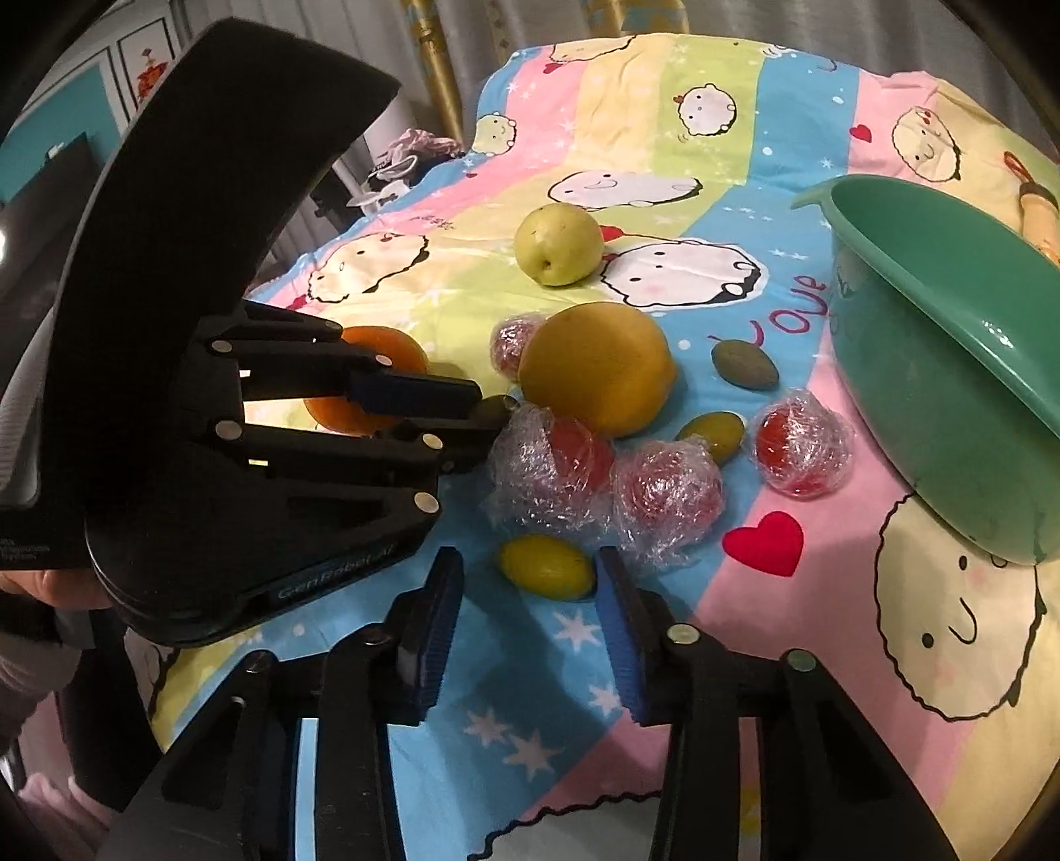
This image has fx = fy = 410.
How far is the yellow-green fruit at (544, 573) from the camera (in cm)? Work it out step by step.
Physical size ≈ 1.7 cm
Edges: (538, 594), (557, 538)
Apparent size = √((557 - 538)² + (594 - 538)²) = 59 px
Depth = focal length · physical size / apparent size = 410 · 1.7 / 59 = 11.8 cm
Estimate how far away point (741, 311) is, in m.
0.189
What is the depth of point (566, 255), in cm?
22.0
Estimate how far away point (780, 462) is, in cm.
11.3
